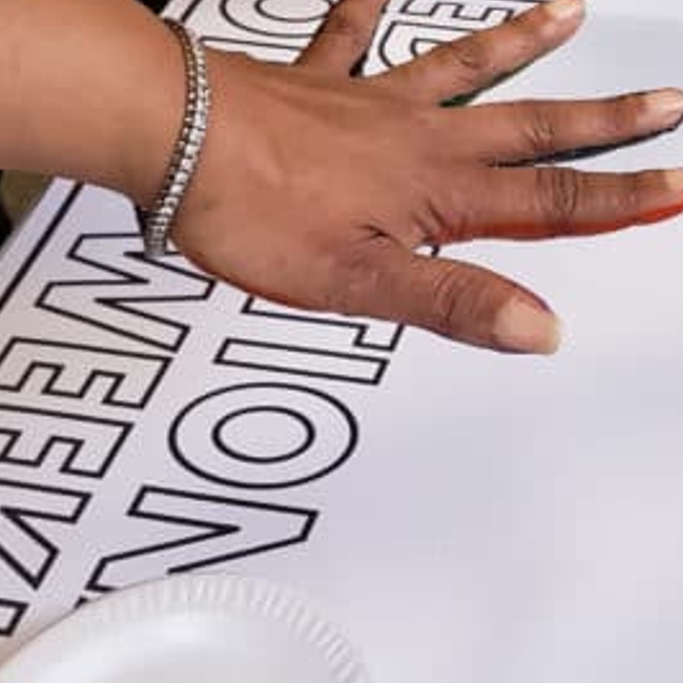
From the image, estimate how long the silver beaded bracelet @ (181, 150) really is. ~6.9 centimetres.
Can you tell how far the silver beaded bracelet @ (181, 150) is from the camera? ~68.9 centimetres.
